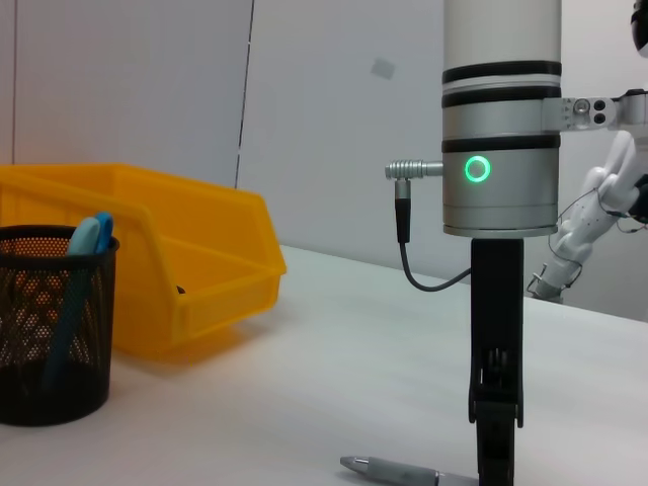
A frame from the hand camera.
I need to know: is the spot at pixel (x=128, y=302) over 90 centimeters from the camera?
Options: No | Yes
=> No
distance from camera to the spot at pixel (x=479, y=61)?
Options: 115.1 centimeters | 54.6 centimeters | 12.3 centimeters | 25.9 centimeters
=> 25.9 centimeters
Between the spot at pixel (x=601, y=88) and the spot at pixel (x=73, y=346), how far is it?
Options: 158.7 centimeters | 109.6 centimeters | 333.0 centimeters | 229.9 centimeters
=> 229.9 centimeters
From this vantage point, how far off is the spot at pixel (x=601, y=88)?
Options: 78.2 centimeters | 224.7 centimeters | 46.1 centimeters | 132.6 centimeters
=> 224.7 centimeters
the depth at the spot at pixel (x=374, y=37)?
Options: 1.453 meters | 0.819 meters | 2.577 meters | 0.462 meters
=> 0.819 meters
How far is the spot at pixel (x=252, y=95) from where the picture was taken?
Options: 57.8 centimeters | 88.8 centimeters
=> 88.8 centimeters
